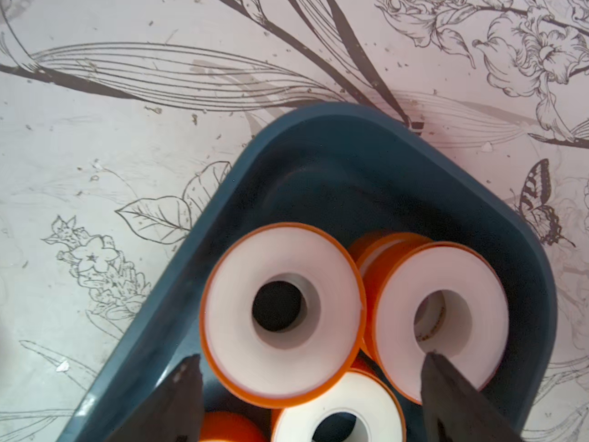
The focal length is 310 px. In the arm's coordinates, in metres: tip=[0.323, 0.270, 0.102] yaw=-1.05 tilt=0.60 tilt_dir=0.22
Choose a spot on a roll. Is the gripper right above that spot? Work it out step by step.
Roll: at (276, 369)
Going straight down, the gripper lands at: (293, 326)
Gap right in the picture ≈ -0.008 m
Gap up in the picture ≈ -0.014 m
Picture right, in the arm's axes = (cos(yaw), sin(yaw)) = (cos(-1.05), sin(-1.05)) = (0.498, -0.867)
Picture up, in the arm's axes = (-sin(yaw), cos(yaw)) = (0.867, 0.498)
Move = gap right · picture right + gap up · picture up = -0.008 · (0.498, -0.867) + (-0.014) · (0.867, 0.498) = (-0.016, 0.000) m
Target = tip + move = (0.323, 0.270) + (-0.016, 0.000) = (0.307, 0.270) m
Length of the move = √((-0.016)² + 0.000²) = 0.016 m
Lined up (within 0.02 m)? 0.016 < 0.02, so yes
